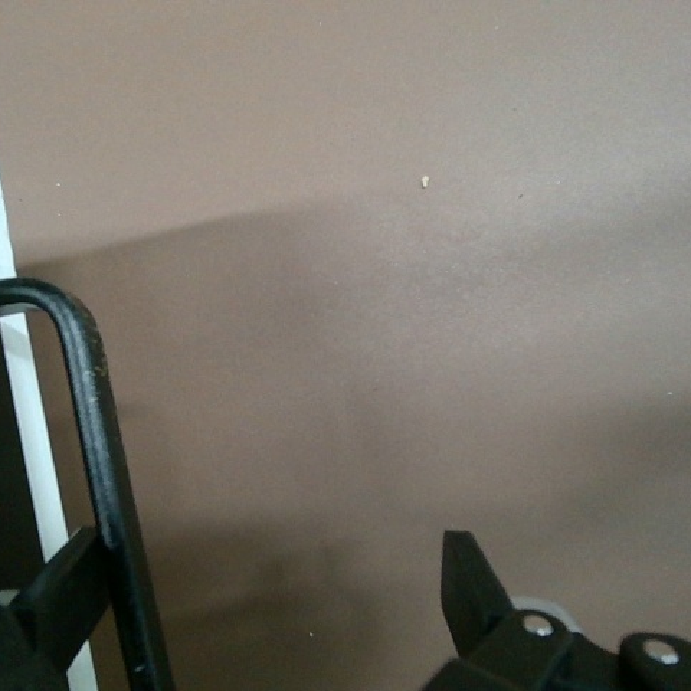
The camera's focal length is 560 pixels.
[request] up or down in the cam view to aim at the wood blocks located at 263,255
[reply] Wood blocks not visible.
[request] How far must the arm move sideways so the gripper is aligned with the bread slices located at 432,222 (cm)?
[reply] No bread slices in view.
